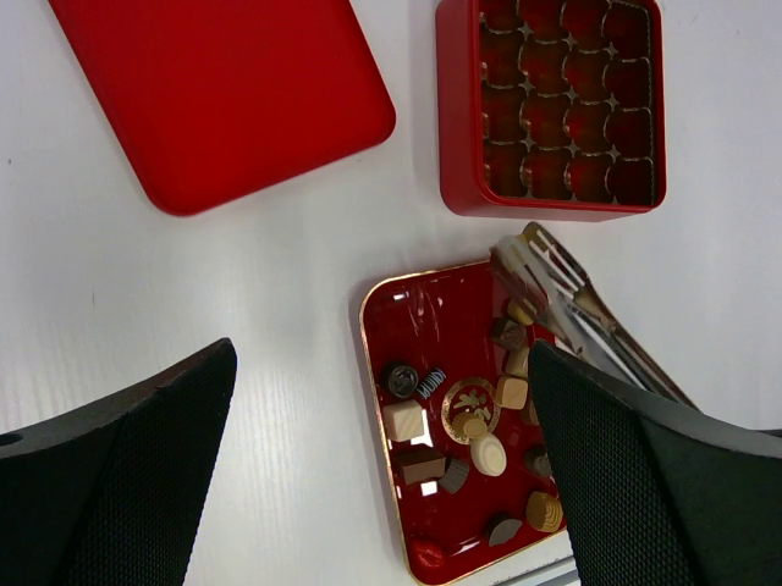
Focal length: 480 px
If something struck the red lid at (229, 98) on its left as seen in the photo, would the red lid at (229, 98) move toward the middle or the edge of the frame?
the middle
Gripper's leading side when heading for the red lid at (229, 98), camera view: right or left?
left
